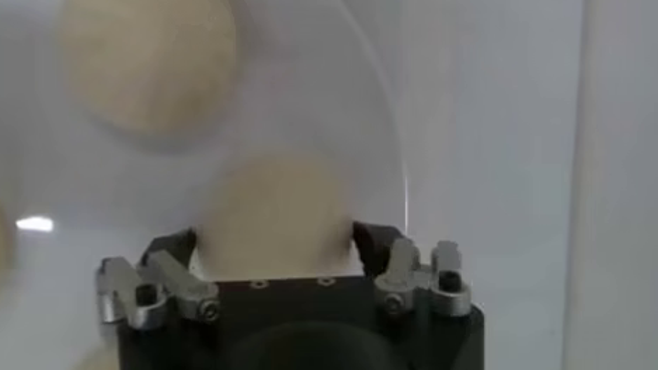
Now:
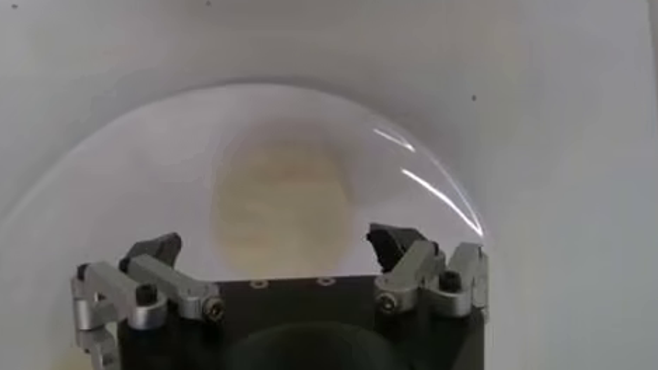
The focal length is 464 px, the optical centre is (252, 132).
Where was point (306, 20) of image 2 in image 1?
out of view
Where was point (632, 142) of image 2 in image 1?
[558, 68]
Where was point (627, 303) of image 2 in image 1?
[527, 233]
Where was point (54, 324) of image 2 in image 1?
out of view
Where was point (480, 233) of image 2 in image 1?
[391, 127]
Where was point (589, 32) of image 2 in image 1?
out of view
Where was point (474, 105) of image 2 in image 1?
out of view
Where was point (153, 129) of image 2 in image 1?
out of view
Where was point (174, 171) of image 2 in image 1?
out of view
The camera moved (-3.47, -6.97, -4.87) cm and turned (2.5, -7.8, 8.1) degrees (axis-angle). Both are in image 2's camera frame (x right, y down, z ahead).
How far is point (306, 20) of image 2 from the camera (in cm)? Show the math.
In image 1: out of view, so can't triangulate
Estimated depth ≈ 29.4 cm
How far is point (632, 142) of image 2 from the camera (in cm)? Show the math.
In image 1: (558, 68)
Lens distortion: small
Corrected for the turn = (558, 68) rotated by (-2.5, 7.8, -8.1) degrees = (643, 31)
Parallax in y = 31 - 142 = -111 px
Pixels from centre = 31 - 132 = -101 px
Depth = (focal length · move down - pixels from centre · move ahead) / parallax = (464 · (-6.97) - (-101) · (-4.87)) / (-111) = (-3234.08 - 491.87) / (-111) = -3725.95 / (-111) = 33.6 cm
